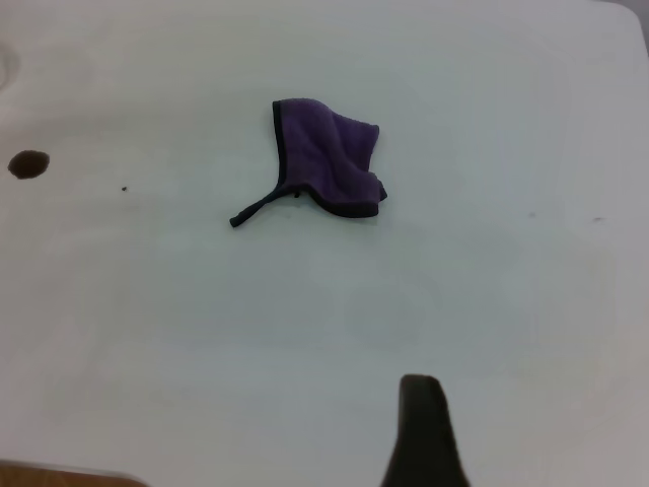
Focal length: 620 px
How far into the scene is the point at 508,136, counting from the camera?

606 mm

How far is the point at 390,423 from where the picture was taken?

463 mm

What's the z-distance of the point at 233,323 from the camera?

501 mm

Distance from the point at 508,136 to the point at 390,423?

309 mm

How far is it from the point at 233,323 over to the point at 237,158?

169 mm

